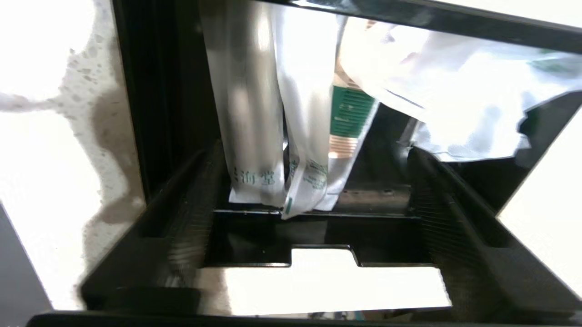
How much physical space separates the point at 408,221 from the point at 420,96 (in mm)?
115

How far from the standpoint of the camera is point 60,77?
0.503 ft

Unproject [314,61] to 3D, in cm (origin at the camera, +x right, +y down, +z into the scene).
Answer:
(1.0, -4.8, 13.3)

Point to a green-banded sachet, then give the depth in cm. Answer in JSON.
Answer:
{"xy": [348, 113], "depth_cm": 16.3}

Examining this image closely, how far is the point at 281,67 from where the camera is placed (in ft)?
0.45

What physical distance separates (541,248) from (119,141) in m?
0.38

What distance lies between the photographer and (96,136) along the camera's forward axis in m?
0.17

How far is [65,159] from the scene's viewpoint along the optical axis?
6.96 inches

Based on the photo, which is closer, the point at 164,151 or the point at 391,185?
the point at 164,151

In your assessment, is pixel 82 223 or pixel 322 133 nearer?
pixel 322 133

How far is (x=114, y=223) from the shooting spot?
8.14 inches

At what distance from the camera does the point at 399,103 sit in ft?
0.48

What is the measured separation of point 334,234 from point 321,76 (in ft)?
0.37

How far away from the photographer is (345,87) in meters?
0.15

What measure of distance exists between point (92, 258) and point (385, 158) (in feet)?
0.75

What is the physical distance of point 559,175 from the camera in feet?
0.81

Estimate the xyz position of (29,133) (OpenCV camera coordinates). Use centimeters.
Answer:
(-15.0, -1.8, 16.6)

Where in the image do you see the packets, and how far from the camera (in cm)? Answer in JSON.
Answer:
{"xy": [255, 113], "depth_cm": 15.0}

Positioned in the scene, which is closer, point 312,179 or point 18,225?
point 312,179
